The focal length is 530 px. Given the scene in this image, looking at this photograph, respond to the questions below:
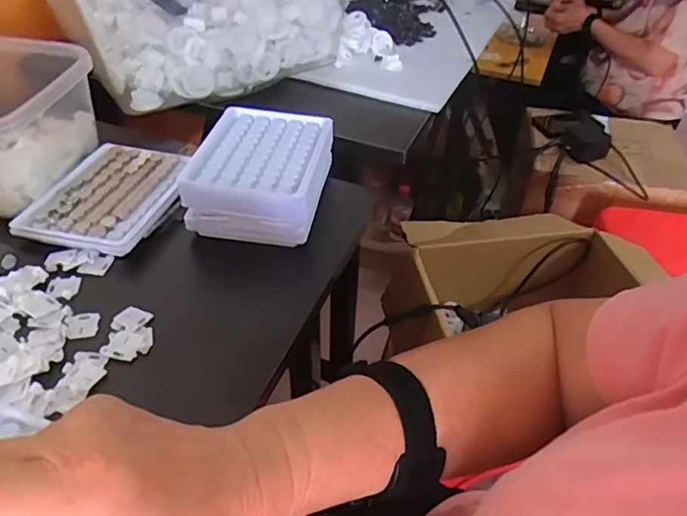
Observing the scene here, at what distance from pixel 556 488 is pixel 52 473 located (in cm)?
19.1

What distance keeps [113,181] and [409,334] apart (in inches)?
15.50

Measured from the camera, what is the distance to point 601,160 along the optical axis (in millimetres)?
1123

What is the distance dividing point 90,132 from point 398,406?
0.408m

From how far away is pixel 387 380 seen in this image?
29.7 cm

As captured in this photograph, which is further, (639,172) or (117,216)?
(639,172)

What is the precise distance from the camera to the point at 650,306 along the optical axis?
26.2 centimetres

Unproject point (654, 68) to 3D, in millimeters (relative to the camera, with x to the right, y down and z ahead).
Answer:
(912, -556, 1503)

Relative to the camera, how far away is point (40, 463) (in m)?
0.185

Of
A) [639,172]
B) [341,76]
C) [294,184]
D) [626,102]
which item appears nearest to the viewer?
[294,184]

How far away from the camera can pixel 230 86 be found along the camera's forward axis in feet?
1.975

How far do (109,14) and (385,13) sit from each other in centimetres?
39.7

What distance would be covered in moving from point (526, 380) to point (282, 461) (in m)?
0.155

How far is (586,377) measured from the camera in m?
0.302

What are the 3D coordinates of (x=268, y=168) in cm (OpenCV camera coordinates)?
(-5.9, -7.2, 43.7)

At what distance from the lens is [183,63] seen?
583 millimetres

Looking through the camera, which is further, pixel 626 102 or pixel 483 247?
pixel 626 102

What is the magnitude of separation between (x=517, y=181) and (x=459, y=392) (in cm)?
126.7

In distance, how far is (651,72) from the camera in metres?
1.510

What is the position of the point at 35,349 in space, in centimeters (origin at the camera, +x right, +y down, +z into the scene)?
(-18.9, 5.6, 34.6)

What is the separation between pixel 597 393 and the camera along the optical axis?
0.944ft

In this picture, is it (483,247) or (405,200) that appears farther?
(405,200)

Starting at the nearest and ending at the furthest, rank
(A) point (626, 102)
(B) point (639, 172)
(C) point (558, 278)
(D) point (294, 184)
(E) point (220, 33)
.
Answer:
(D) point (294, 184), (E) point (220, 33), (C) point (558, 278), (B) point (639, 172), (A) point (626, 102)
